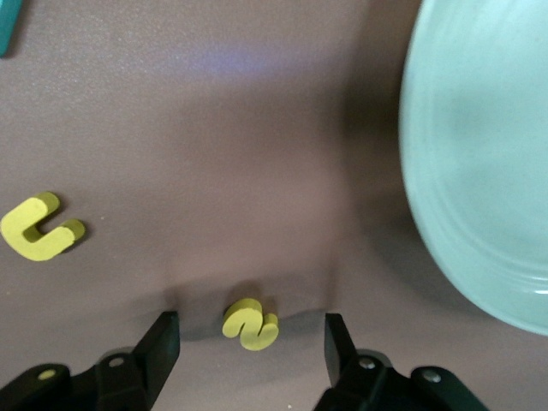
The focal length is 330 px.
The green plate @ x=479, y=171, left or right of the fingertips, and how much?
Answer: right: 0.093 metres
